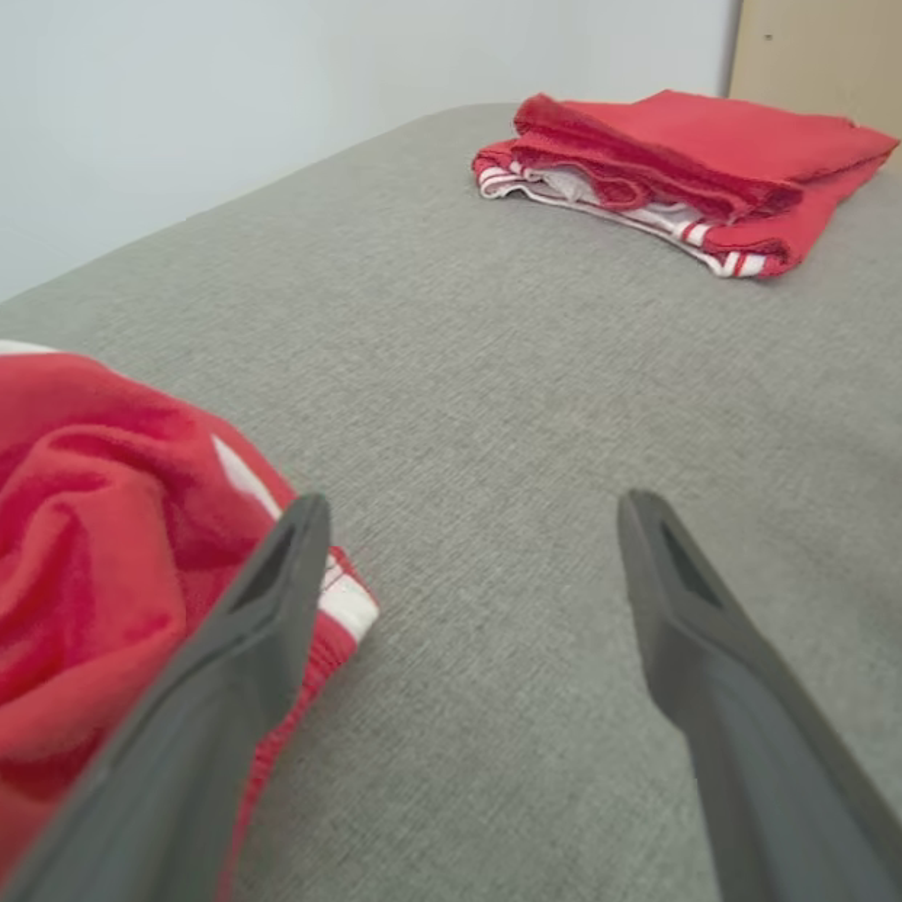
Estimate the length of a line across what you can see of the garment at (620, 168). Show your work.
True span ≈ 18.2 cm
Endpoints: (488, 146), (838, 205)
Span in pixels = sqrt((838 - 488)^2 + (205 - 146)^2) = 355 px
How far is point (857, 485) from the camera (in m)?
0.23
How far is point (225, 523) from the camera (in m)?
0.13
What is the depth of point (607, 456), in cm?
23.5
